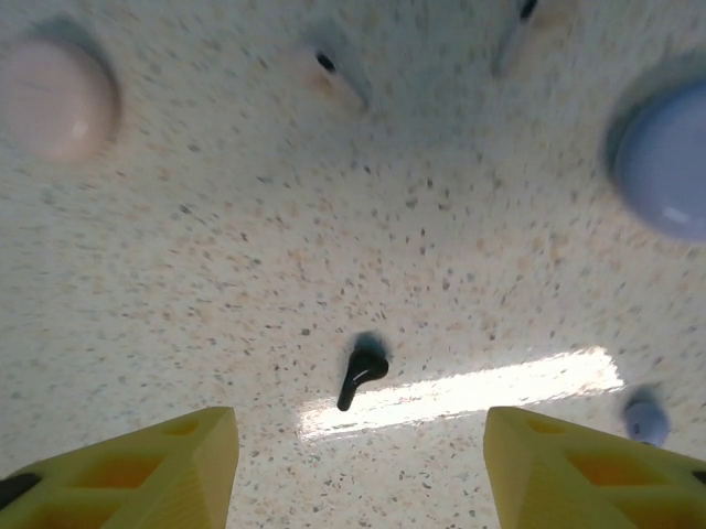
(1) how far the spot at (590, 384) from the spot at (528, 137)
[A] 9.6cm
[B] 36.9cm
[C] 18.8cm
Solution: A
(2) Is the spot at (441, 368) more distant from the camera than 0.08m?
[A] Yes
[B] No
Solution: A
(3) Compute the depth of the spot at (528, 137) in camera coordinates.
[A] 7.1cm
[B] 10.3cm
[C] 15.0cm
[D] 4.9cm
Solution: C
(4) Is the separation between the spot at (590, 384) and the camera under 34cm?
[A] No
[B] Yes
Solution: B
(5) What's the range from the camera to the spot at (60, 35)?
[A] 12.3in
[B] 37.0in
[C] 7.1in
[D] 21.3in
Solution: C
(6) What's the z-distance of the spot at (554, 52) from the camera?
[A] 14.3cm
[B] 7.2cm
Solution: A
